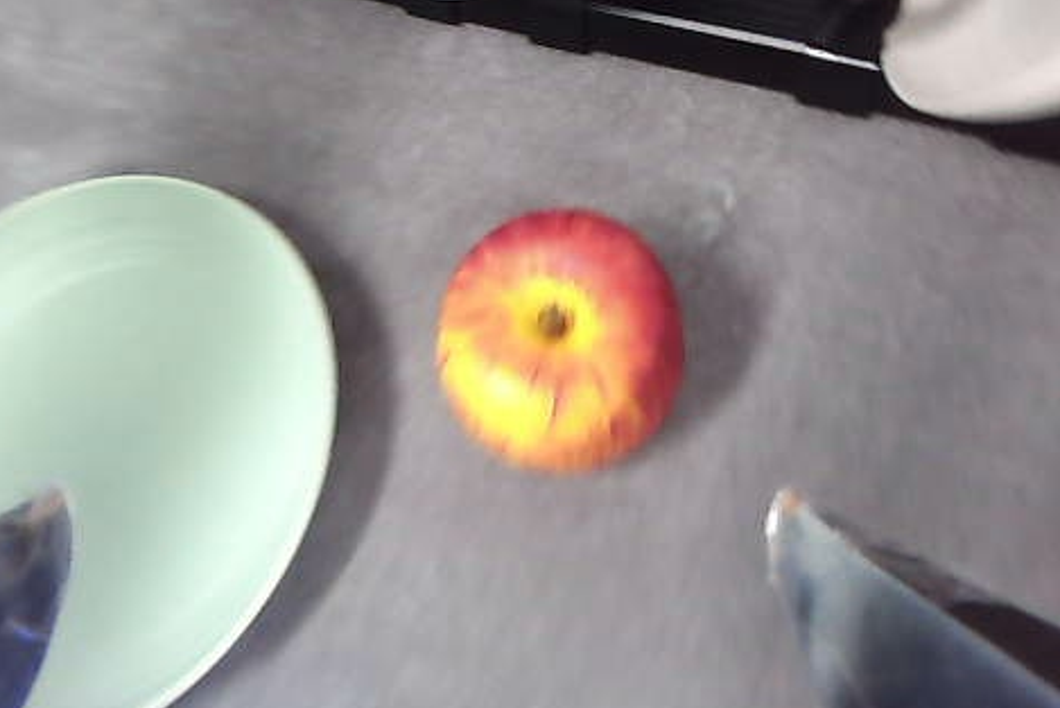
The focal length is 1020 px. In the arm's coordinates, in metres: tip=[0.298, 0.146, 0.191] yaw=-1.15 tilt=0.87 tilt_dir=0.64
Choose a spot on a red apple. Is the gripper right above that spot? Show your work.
Red apple: at (563, 342)
Spot straight below the gripper: (581, 697)
Error right in the image ≈ 0.007 m
Error up in the image ≈ 0.079 m
Image right, in the arm's axes = (cos(yaw), sin(yaw)) = (cos(-1.15), sin(-1.15)) = (0.408, -0.913)
Image up, in the arm's axes = (-sin(yaw), cos(yaw)) = (0.913, 0.408)
Move = error right * image right + error up * image up = 0.007 * (0.408, -0.913) + 0.079 * (0.913, 0.408) = (0.075, 0.026) m
New position = tip + move = (0.298, 0.146) + (0.075, 0.026) = (0.373, 0.172) m
Distance to move = sqrt(0.075^2 + 0.026^2) = 0.079 m
Lined up (within 0.02 m)? 0.079 >= 0.02, so no
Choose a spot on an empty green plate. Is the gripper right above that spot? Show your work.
Empty green plate: at (75, 449)
Spot straight below the gripper: (581, 697)
Error right in the image ≈ -0.177 m
Error up in the image ≈ 0.088 m
Image right, in the arm's axes = (cos(yaw), sin(yaw)) = (cos(-1.15), sin(-1.15)) = (0.408, -0.913)
Image up, in the arm's axes = (-sin(yaw), cos(yaw)) = (0.913, 0.408)
Move = error right * image right + error up * image up = -0.177 * (0.408, -0.913) + 0.088 * (0.913, 0.408) = (0.008, 0.198) m
New position = tip + move = (0.298, 0.146) + (0.008, 0.198) = (0.306, 0.344) m
Distance to move = sqrt(0.008^2 + 0.198^2) = 0.198 m
Lined up (within 0.02 m)? 0.198 >= 0.02, so no
